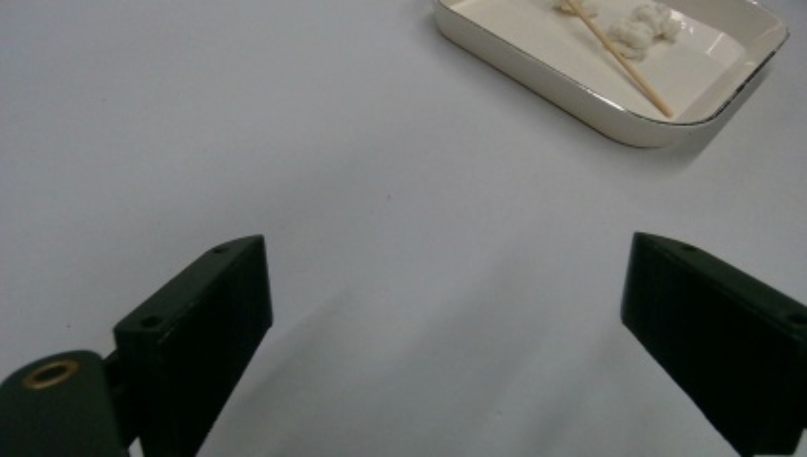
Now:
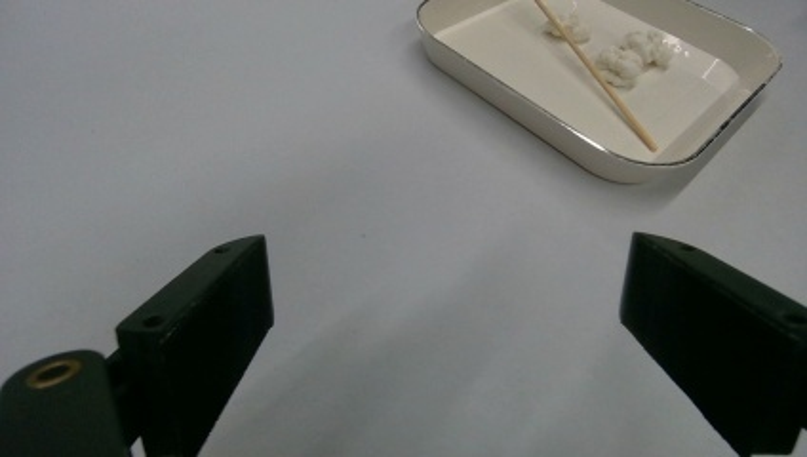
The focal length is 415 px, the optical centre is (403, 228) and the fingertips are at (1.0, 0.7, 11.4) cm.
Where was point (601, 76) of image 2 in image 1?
[613, 47]
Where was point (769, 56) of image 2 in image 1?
[776, 28]
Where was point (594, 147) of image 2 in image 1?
[615, 108]
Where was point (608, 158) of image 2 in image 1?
[628, 120]
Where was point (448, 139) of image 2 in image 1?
[467, 108]
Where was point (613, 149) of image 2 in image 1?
[633, 110]
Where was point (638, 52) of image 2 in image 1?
[648, 24]
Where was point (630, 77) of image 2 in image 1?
[643, 47]
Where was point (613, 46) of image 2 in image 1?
[623, 18]
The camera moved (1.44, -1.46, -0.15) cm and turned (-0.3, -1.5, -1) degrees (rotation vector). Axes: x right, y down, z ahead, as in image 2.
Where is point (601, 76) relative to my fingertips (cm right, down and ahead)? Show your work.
Match in image 1: (613, 47)
Lens distortion: small
With the camera's turn undone = (613, 47) rotated by (0.3, 1.5, 1) degrees = (631, 46)
Parallax in x = 631 - 601 = 30 px
Pixels from centre = 631 - 403 = 228 px
Depth = (focal length · move right - pixels from centre · move ahead) / parallax = (415 · 1.44 - 228 · (-0.15)) / 30 = (597.6 - (-34.2)) / 30 = 631.8 / 30 = 21.1 cm
Right of the camera = (x - centre x) · depth / focal length = (601 - 403) · 21.1 / 415 = 10.1 cm
Down from the camera = (y - centre y) · depth / focal length = (76 - 228) · 21.1 / 415 = -7.7 cm
From the fingertips = (right, down, depth) - fingertips = (10.1, -7.7, 21.1) - (1.0, 0.7, 11.4) = (9.1, -8.4, 9.7) cm
Would closing now pinch that exact spot? no
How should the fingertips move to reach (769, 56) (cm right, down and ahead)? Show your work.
Match in image 1: (776, 28)
Lens distortion: small
With the camera's turn undone = (776, 28) rotated by (0.3, 1.5, 1) degrees = (801, 27)
Parallax in x = 801 - 769 = 32 px
Pixels from centre = 801 - 403 = 398 px
Depth = (focal length · move right - pixels from centre · move ahead) / parallax = (415 · 1.44 - 398 · (-0.15)) / 32 = (597.6 - (-59.7)) / 32 = 657.3 / 32 = 20.5 cm
Right of the camera ≈ 18.3 cm
Down from the camera ≈ -8.7 cm
From the fingertips = (right, down, depth) - fingertips = (18.3, -8.7, 20.5) - (1.0, 0.7, 11.4) = (17.3, -9.4, 9.1) cm
Would closing now pinch that exact spot? no
